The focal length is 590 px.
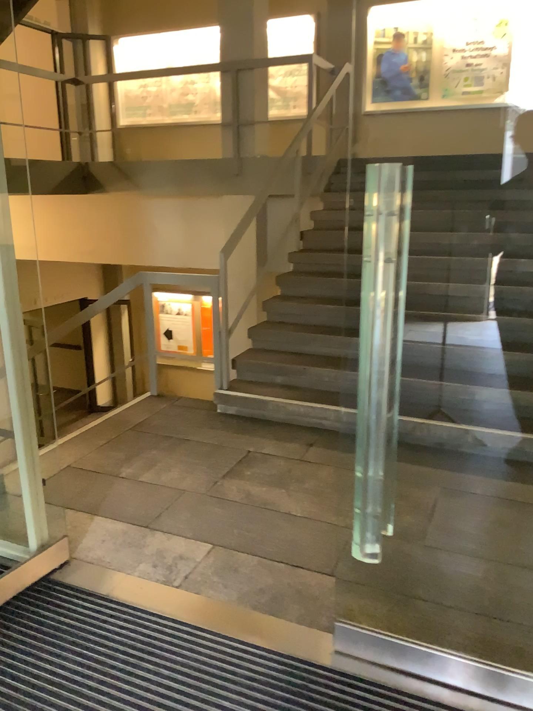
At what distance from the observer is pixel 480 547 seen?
2.53 meters

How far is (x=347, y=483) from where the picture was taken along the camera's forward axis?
10.3 feet

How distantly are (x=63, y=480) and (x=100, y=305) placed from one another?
1610mm

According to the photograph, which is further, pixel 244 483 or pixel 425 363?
pixel 425 363

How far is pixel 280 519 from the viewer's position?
9.02 ft

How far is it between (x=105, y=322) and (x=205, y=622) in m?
2.79

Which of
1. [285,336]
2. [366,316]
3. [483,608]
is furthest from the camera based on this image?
[285,336]

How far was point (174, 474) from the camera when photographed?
3186 millimetres

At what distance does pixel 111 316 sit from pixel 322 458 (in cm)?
200

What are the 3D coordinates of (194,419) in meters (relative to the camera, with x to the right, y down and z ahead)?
(-0.48, 0.49, 3.99)

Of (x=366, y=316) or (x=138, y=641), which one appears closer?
(x=366, y=316)

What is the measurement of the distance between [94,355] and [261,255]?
1.53 meters

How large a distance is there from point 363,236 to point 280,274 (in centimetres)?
296

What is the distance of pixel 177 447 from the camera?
11.6 ft

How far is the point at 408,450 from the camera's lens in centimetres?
346

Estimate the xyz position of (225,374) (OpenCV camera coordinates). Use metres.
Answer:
(-0.28, 0.19, 4.07)

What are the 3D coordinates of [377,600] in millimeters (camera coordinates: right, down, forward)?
(421, 946, 2209)

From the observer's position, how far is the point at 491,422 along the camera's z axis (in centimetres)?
350

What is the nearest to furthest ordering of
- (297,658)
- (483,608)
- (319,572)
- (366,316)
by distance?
1. (366,316)
2. (297,658)
3. (483,608)
4. (319,572)

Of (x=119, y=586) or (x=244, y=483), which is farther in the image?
(x=244, y=483)

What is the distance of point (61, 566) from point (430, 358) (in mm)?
2584

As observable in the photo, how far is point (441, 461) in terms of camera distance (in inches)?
130

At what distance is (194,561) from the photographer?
2.43 metres
